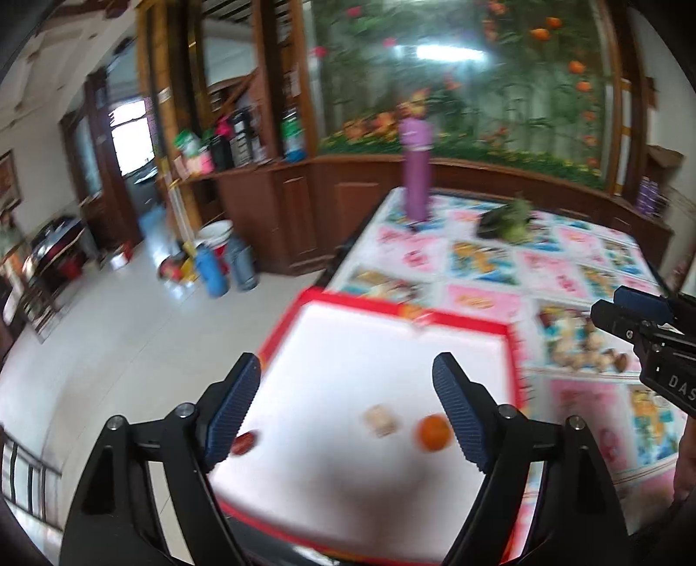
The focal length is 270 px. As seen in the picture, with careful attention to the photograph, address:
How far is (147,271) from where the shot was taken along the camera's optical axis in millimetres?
2003

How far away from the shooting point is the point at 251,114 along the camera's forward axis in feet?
4.627

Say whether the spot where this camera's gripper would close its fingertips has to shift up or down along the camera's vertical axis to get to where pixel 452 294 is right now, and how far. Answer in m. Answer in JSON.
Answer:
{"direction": "up", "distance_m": 0.025}

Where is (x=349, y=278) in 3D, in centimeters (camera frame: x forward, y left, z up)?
(39.3, -0.6, 1.3)

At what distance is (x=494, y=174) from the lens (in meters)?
1.085

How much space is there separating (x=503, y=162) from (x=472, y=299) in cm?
117.6

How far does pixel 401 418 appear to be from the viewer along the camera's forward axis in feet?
0.720

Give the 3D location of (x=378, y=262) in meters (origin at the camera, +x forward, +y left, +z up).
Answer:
(0.431, -0.054, 0.040)

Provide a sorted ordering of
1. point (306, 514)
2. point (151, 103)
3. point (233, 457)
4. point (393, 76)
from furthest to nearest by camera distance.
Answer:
point (151, 103), point (393, 76), point (233, 457), point (306, 514)

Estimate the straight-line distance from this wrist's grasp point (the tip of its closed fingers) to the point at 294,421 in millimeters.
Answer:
135

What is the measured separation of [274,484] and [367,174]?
137.4 centimetres

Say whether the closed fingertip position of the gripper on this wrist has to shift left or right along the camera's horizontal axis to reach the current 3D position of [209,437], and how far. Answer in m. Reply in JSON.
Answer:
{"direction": "left", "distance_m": 0.039}

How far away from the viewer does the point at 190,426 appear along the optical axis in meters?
0.062

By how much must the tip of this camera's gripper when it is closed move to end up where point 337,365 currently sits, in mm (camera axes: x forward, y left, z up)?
(141, 7, -47)

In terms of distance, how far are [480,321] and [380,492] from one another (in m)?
0.212

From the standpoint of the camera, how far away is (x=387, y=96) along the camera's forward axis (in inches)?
42.94

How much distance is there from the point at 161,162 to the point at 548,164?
2.481 metres

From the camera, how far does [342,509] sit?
0.510 feet

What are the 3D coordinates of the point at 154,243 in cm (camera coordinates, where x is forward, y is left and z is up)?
(252.2, 222.6, 51.3)

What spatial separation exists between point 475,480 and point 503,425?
0.556 ft

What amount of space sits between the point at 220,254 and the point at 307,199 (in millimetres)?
674

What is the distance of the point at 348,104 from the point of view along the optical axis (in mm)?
1187

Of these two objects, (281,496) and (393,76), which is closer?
(281,496)

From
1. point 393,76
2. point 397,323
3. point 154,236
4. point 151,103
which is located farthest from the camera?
point 154,236

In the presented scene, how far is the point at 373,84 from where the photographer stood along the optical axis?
1.071 meters

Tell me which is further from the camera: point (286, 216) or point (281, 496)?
point (286, 216)

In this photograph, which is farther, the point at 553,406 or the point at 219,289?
the point at 219,289
